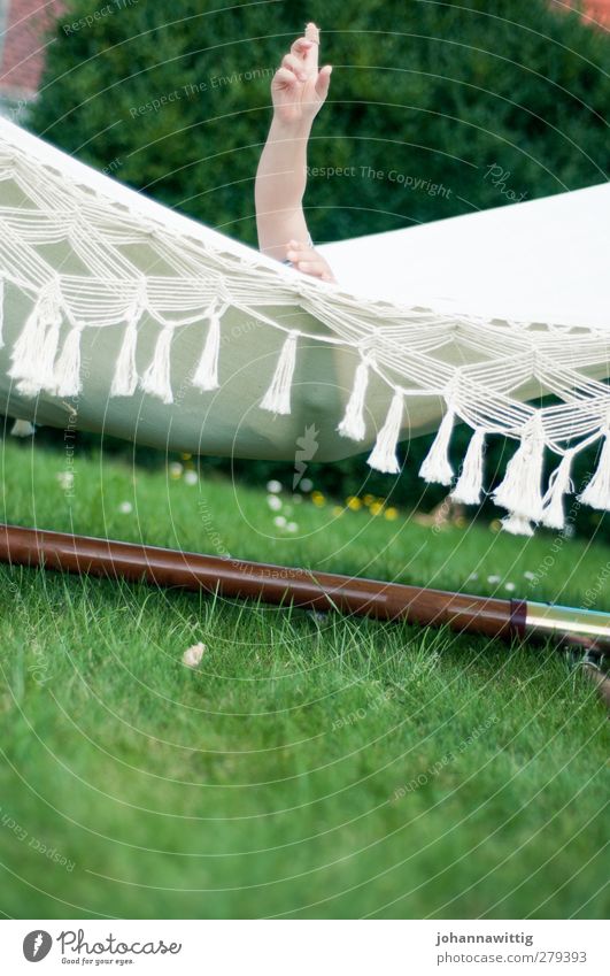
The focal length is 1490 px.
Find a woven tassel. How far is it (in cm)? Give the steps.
Location: (38, 343)
Opposite edges: (25, 396), (53, 281)
Apparent size = √((53 − 25)² + (396 − 281)²) = 118 px
Real size ≈ 14.0 cm
Depth = focal length × real size ÷ apparent size = 1490 × 14.0 ÷ 118 = 176.8 cm
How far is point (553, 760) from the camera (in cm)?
174.2
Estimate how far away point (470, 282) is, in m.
2.442
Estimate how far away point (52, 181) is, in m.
1.752
